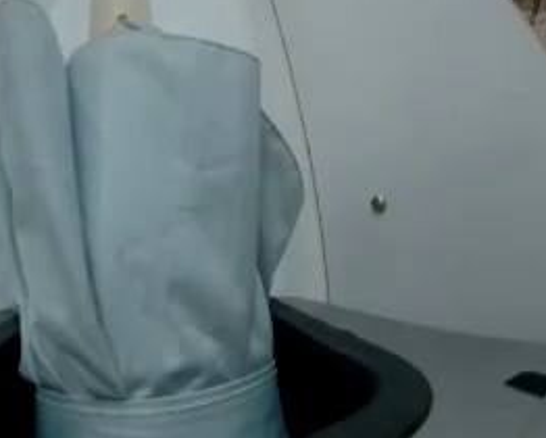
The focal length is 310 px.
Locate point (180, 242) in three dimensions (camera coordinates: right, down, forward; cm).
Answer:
(-2.4, 0.7, 8.2)

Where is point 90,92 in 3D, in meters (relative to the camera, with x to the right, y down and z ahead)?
(-0.047, -0.033, 0.069)

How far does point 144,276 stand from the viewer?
78 millimetres

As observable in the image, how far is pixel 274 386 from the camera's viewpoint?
0.103m

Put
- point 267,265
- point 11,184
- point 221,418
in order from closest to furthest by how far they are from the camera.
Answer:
point 11,184 < point 221,418 < point 267,265

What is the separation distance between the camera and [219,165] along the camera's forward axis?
0.087 meters

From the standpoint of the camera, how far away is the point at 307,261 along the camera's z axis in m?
0.162

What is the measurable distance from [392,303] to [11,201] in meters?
0.138

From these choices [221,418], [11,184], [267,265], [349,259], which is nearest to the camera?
[11,184]

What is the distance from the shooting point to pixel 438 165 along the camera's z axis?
0.113m

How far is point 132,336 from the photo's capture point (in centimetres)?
7.7

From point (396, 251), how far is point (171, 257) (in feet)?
0.292

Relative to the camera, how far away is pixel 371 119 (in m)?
0.140

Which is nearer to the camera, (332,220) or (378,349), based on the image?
(378,349)

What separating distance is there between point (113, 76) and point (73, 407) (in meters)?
0.094

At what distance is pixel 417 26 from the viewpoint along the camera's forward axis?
112 millimetres

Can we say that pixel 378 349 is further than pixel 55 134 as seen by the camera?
Yes

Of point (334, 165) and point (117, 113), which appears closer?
point (117, 113)

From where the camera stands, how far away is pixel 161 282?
79 millimetres

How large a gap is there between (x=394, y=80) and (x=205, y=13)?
0.125m

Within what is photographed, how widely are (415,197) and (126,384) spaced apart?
0.113 m

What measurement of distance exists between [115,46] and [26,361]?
9.5cm

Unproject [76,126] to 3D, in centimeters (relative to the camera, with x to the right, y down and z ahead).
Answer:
(-5.2, -2.4, 7.0)
